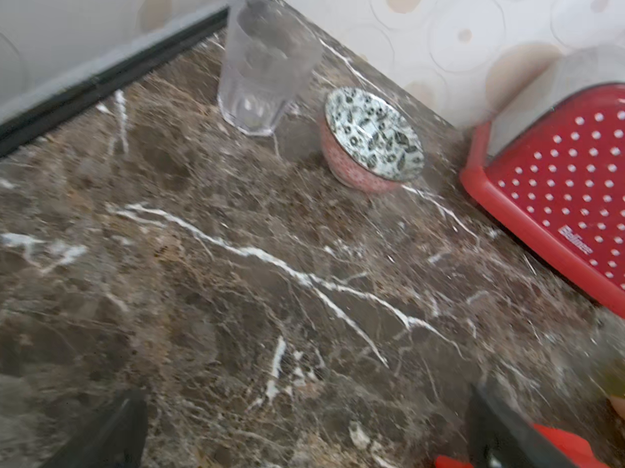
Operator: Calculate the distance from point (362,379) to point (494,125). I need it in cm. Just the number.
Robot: 41.1
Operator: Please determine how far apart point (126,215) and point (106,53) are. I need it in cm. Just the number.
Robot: 22.3
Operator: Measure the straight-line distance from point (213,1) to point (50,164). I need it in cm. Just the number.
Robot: 38.6
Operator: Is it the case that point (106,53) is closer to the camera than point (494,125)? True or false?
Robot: true
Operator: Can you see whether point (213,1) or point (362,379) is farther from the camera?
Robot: point (213,1)
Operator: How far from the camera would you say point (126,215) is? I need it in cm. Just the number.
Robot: 23.9
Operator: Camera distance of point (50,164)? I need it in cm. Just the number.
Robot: 23.2
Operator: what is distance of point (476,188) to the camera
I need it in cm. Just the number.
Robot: 42.6
